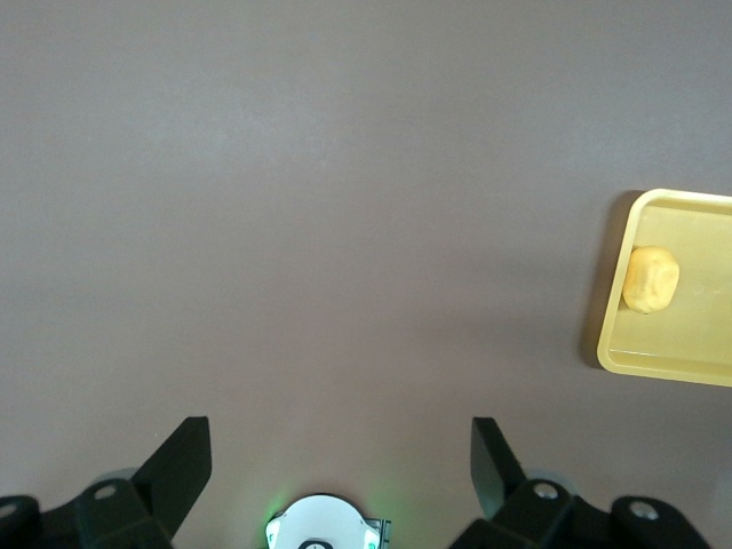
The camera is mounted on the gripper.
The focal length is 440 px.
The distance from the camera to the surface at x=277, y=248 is 25 inches.
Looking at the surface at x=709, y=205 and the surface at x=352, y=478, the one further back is the surface at x=352, y=478.
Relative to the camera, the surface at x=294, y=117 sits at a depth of 24 inches.
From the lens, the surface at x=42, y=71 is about 24 inches away.
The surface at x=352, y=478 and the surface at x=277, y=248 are 15 inches apart.
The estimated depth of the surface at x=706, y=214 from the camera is 23 inches.
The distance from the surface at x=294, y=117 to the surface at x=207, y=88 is 5 inches.
